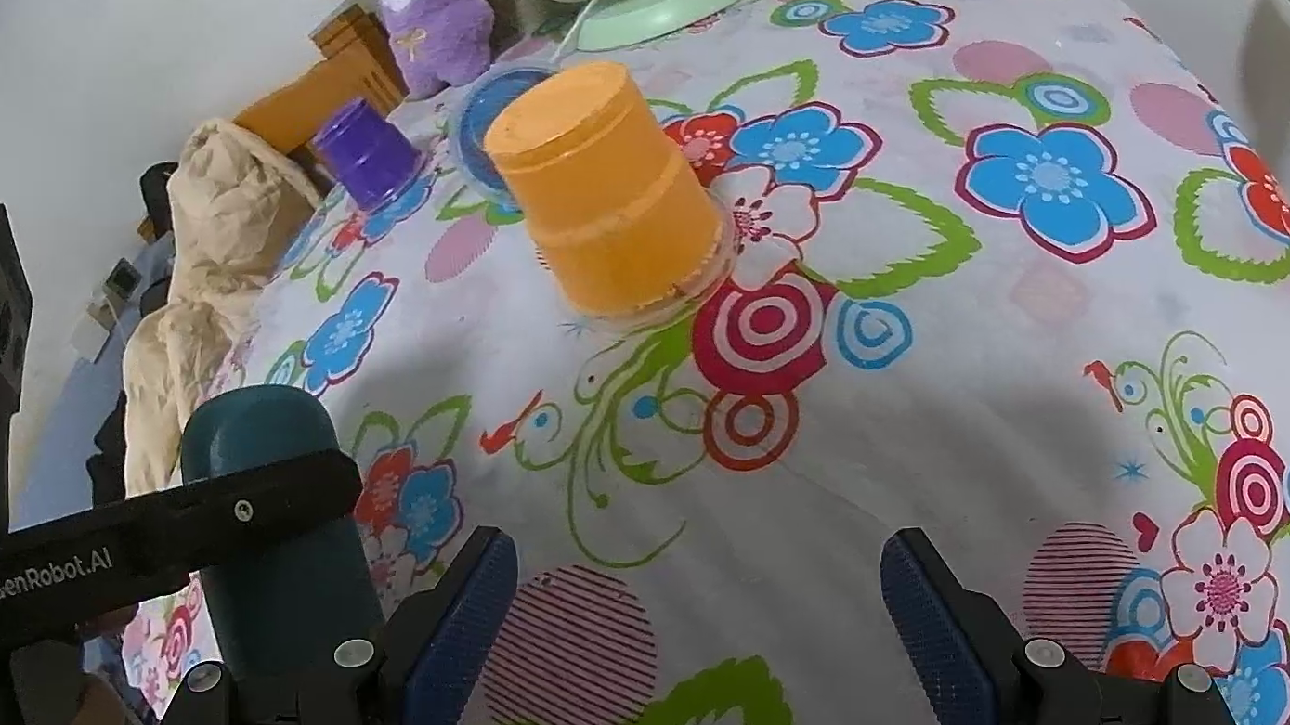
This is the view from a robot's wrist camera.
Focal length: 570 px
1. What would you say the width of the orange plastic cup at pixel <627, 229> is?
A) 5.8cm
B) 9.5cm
A
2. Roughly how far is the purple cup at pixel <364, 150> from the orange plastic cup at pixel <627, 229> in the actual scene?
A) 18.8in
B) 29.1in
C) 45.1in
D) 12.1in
D
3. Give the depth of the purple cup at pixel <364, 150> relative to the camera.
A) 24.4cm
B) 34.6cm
B
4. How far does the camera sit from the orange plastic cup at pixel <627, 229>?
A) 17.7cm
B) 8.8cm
A
